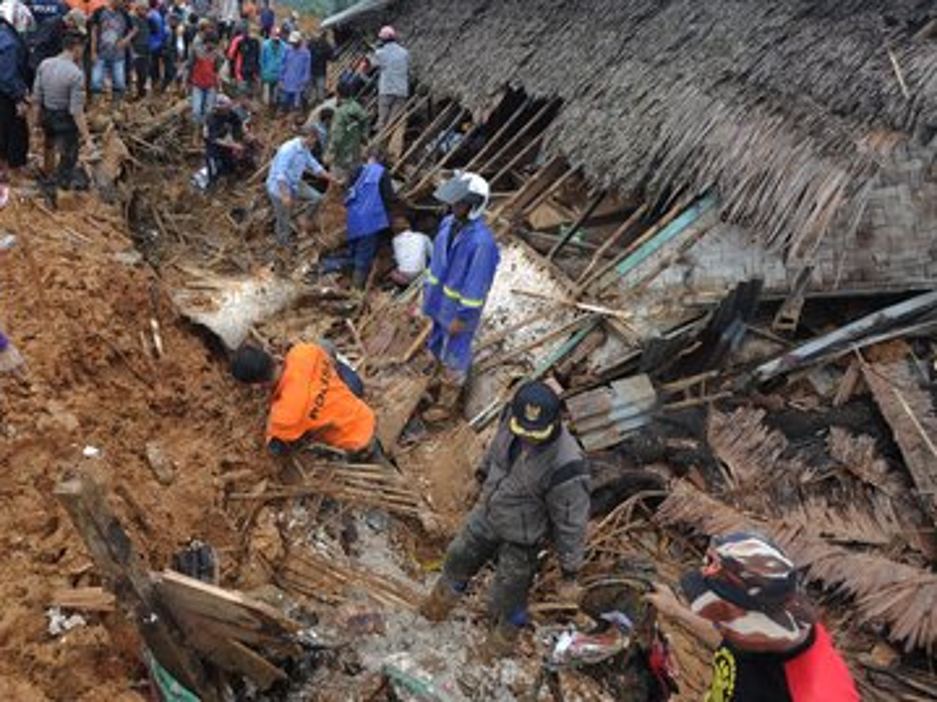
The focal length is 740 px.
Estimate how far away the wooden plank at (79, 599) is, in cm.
308.6
